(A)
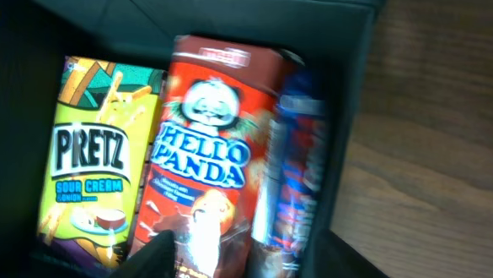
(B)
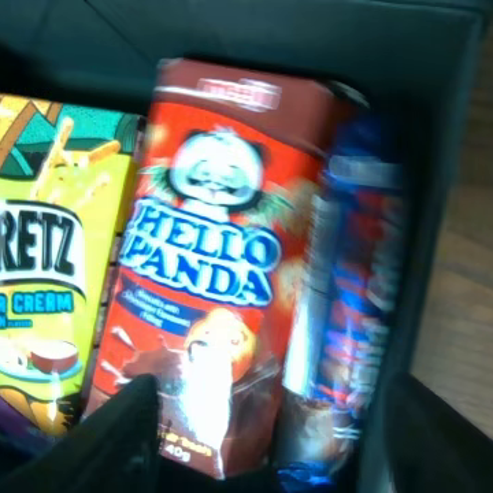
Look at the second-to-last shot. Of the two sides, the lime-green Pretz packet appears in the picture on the left.
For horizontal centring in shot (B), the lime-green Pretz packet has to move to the right.
